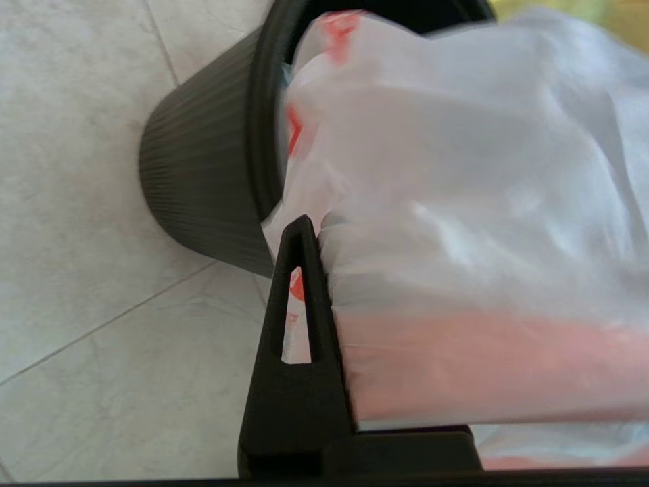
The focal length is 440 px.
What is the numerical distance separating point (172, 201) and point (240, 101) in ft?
0.545

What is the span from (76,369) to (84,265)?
0.101 m

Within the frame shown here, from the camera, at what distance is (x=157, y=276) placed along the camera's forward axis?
446mm

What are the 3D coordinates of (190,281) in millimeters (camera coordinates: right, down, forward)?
(-147, 41, 471)

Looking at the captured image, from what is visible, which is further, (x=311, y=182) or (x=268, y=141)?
(x=268, y=141)

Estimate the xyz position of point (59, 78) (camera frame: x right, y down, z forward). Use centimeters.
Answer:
(-23.5, -14.7, 36.8)

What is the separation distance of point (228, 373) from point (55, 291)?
0.709ft

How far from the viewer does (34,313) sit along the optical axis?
372 mm

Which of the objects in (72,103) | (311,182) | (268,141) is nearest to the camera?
(311,182)

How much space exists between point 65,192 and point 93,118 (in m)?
0.074

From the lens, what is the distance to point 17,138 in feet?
1.154

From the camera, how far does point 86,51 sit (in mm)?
382

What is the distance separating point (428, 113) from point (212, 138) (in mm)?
161

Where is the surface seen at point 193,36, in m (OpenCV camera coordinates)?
(-0.139, -0.219, 0.453)

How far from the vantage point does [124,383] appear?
0.430 m

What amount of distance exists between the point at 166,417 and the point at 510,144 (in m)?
0.455

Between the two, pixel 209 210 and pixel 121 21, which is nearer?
pixel 209 210

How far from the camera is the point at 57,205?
0.378 metres

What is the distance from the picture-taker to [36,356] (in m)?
0.375

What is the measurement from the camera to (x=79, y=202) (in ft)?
1.279

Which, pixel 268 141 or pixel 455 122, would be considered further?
pixel 268 141

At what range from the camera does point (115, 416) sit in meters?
0.427

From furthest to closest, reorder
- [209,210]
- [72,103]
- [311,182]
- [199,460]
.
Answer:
[199,460] > [72,103] > [209,210] > [311,182]
